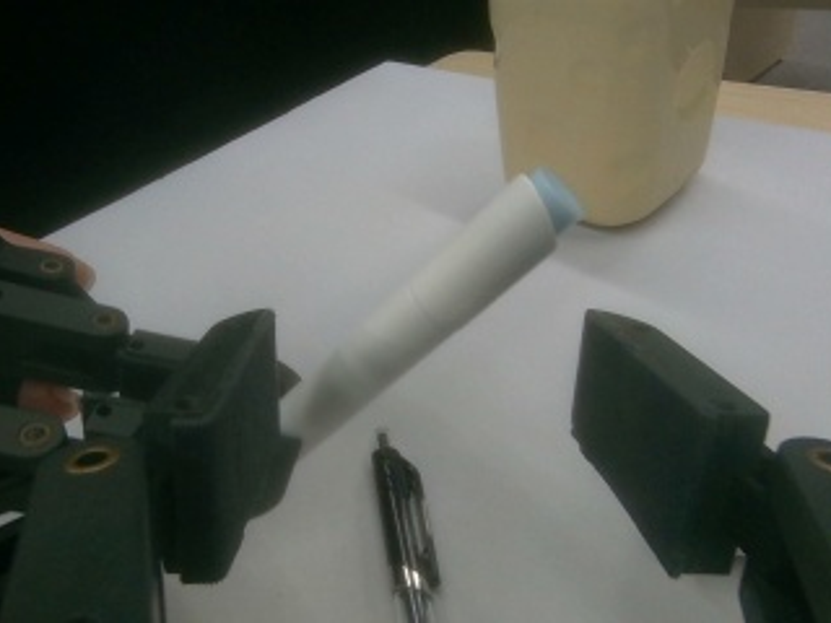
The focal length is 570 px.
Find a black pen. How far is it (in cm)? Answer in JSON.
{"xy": [409, 533], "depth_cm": 17.9}
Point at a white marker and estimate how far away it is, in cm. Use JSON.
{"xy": [502, 242], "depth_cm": 9.0}
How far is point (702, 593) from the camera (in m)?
0.155
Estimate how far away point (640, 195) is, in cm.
26.1
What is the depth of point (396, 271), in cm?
29.4
